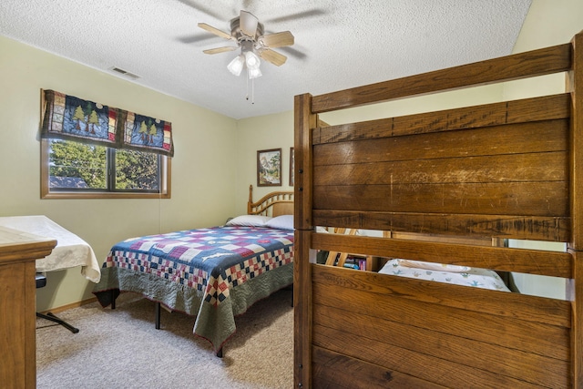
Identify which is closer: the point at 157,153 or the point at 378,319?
the point at 378,319

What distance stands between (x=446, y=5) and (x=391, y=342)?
2.29m

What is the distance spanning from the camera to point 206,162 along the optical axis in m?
4.17

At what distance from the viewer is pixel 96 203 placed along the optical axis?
2.89 metres

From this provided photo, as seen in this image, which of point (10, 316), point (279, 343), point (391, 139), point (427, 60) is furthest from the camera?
point (427, 60)

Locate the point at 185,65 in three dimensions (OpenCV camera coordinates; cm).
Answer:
(-114, -139, 279)

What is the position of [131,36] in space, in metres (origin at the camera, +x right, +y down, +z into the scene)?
(-1.41, -1.39, 2.29)

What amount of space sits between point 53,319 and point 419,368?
2.94 metres

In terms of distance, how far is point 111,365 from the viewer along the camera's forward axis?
177 centimetres

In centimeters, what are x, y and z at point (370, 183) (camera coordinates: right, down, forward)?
(33, -5, 107)

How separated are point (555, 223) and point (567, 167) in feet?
0.57

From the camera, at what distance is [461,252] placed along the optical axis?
91 cm

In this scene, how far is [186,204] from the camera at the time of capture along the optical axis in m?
3.85

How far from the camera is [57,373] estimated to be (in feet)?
5.57

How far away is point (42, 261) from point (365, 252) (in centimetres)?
217

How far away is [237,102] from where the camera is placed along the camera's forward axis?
3920 mm

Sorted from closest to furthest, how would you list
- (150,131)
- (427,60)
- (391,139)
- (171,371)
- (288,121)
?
(391,139) → (171,371) → (427,60) → (150,131) → (288,121)

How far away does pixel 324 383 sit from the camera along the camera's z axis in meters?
1.17

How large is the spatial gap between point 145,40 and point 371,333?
286cm

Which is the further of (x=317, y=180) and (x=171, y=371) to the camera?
(x=171, y=371)

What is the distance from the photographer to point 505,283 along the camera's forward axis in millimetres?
2412

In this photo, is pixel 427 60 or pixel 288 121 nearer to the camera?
pixel 427 60

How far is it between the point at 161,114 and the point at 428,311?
12.2 ft
